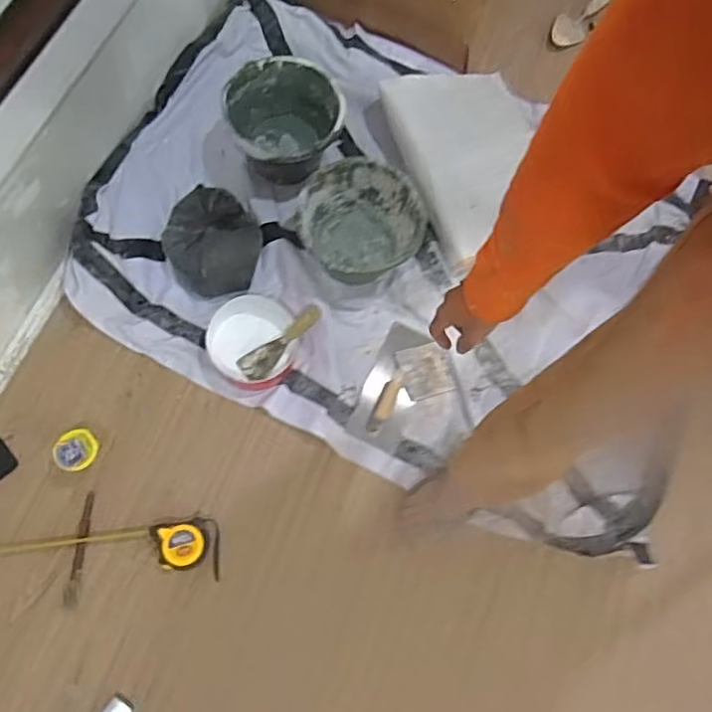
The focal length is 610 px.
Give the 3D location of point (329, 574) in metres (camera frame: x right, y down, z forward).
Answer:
(-0.050, 0.416, 1.165)

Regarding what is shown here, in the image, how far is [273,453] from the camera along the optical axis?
1180mm

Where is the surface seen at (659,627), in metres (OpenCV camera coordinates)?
(0.608, 0.544, 1.222)

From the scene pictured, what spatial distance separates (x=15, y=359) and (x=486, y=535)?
1002 mm

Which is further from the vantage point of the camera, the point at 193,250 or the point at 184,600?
the point at 193,250

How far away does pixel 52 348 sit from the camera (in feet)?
3.95

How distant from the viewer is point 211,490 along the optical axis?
114.0 cm

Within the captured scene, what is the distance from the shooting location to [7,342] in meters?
1.20

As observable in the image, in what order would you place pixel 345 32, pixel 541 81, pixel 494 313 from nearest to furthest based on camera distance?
1. pixel 494 313
2. pixel 345 32
3. pixel 541 81

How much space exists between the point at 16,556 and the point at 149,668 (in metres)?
0.31

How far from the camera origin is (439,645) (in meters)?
1.17

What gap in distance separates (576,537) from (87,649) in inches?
36.16

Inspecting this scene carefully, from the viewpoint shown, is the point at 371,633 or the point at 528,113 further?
the point at 528,113

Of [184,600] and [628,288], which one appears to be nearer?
[184,600]

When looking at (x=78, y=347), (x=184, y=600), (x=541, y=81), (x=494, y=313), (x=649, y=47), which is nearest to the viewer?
(x=649, y=47)

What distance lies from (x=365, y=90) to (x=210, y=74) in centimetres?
36.9

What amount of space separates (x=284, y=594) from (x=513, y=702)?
0.48m

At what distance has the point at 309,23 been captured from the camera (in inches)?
57.49

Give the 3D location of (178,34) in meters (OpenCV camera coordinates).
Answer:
(-0.409, -0.742, 1.408)

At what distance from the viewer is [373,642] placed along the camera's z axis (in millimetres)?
1156

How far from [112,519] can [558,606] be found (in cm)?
87.4

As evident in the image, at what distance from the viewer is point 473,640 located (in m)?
1.19

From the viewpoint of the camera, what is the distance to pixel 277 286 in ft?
4.12
